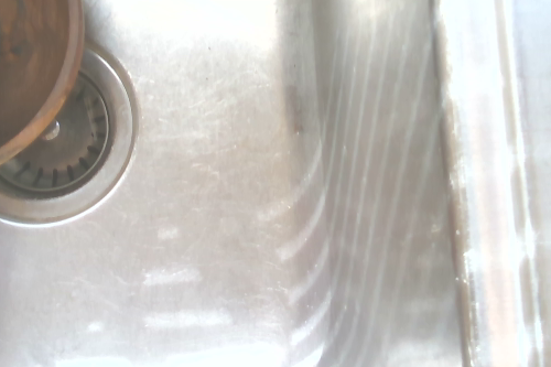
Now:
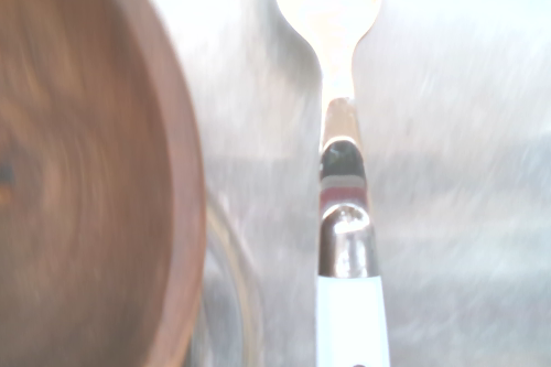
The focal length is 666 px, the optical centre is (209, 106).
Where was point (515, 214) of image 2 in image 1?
[239, 72]
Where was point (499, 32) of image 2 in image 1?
[241, 0]
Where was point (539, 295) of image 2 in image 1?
[245, 105]
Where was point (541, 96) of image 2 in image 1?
[255, 27]
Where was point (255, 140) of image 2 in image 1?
[140, 36]
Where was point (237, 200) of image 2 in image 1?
[131, 59]
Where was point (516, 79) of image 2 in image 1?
[245, 19]
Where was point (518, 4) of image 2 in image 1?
out of view
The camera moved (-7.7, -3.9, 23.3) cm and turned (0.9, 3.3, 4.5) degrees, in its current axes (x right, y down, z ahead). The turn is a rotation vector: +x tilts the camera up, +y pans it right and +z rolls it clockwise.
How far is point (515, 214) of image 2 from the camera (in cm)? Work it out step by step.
Match in image 1: (239, 72)
Lens distortion: small
With the camera's turn undone = (239, 72) rotated by (-0.9, -3.3, -4.5) degrees = (198, 82)
Disparity in x = 198 - 515 = -317 px
Pixels from centre = 198 - 209 = -11 px
Depth = (focal length * move right - pixels from centre * move ahead) / disparity = (666 * (-7.7) - (-11) * 23.3) / (-317) = (-5128.2 - (-256.3)) / (-317) = -4871.9 / (-317) = 15.4 cm
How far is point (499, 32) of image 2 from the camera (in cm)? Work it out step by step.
Match in image 1: (241, 0)
Lens distortion: small
With the camera's turn undone = (241, 0) rotated by (-0.9, -3.3, -4.5) degrees = (195, 10)
Disparity in x = 195 - 499 = -304 px
Pixels from centre = 195 - 209 = -14 px
Depth = (focal length * move right - pixels from centre * move ahead) / disparity = (666 * (-7.7) - (-14) * 23.3) / (-304) = (-5128.2 - (-326.2)) / (-304) = -4802 / (-304) = 15.8 cm
